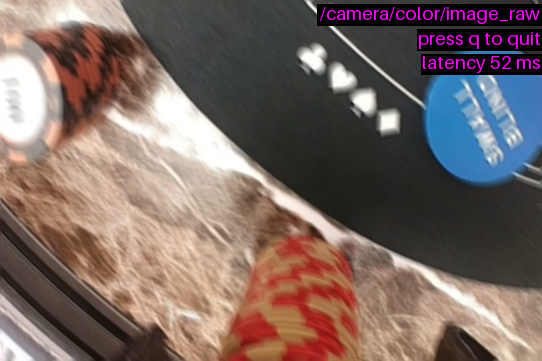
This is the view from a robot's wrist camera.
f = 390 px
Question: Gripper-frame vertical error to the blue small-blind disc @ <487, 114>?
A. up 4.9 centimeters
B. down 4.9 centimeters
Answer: A. up 4.9 centimeters

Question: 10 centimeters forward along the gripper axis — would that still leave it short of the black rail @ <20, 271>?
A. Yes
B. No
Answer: B. No

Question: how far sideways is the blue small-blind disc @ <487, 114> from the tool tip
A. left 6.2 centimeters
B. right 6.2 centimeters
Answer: B. right 6.2 centimeters

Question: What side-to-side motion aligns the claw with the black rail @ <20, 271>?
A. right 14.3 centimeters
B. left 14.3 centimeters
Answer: B. left 14.3 centimeters

